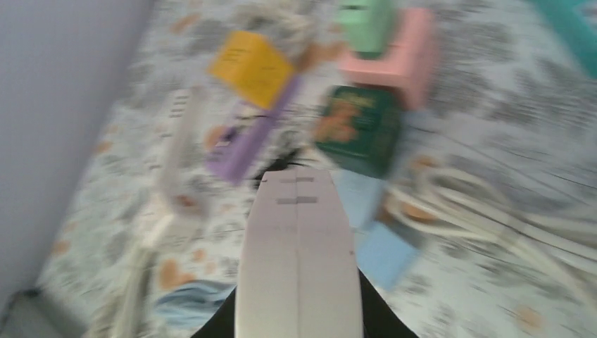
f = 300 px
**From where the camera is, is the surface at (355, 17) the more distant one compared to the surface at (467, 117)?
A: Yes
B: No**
B

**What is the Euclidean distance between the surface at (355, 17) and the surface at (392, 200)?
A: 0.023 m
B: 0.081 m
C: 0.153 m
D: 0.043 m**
C

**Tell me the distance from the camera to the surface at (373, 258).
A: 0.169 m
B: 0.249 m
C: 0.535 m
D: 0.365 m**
B

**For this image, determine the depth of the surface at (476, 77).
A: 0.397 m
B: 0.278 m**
B

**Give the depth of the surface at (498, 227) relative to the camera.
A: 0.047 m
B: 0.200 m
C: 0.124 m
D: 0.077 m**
B

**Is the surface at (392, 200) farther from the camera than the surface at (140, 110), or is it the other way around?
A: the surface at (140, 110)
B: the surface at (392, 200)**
A

